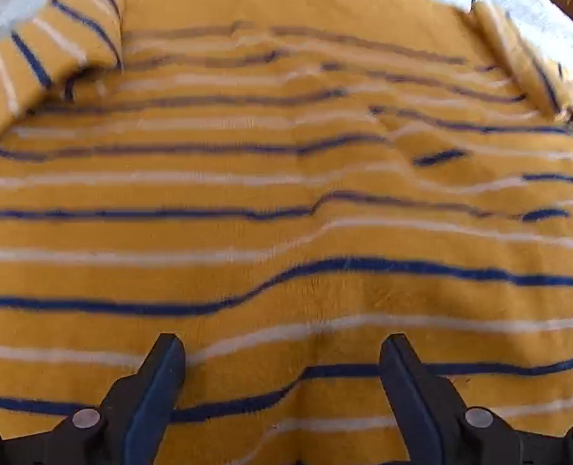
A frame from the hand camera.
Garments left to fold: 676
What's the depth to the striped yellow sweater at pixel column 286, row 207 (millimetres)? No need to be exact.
It's about 158 millimetres away.
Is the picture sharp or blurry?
It is somewhat soft and blurry, especially toward the top.
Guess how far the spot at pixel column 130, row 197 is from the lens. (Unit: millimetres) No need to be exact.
It's roughly 152 millimetres from the lens.
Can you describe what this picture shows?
A mustard-yellow striped fabric item with navy and pale stripes, likely a garment, lies spread out with some creases, and two dark gripper fingers reach in from the bottom edge.
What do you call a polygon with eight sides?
An octagon
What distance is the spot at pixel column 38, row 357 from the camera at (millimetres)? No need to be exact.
Estimated at 113 millimetres.
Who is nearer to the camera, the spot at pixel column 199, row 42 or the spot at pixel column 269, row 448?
The spot at pixel column 269, row 448 sits closer.
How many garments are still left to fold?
There are 676 garments left to fold.
